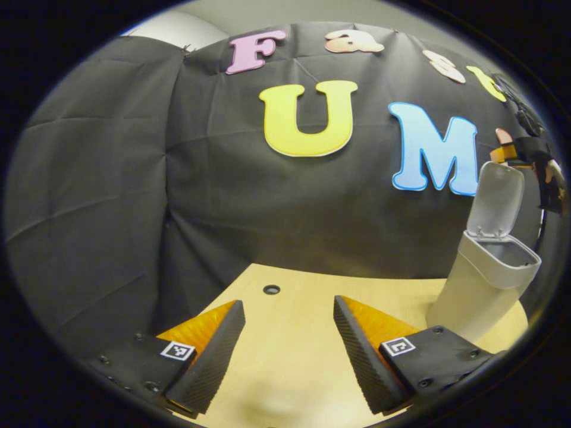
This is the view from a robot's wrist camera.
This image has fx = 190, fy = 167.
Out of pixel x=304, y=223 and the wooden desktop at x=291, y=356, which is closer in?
The wooden desktop at x=291, y=356
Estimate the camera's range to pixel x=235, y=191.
71.4 centimetres
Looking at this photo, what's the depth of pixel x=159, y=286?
77.1 centimetres
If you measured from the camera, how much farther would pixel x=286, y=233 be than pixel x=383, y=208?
12.3 centimetres
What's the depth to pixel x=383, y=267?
61.8 centimetres
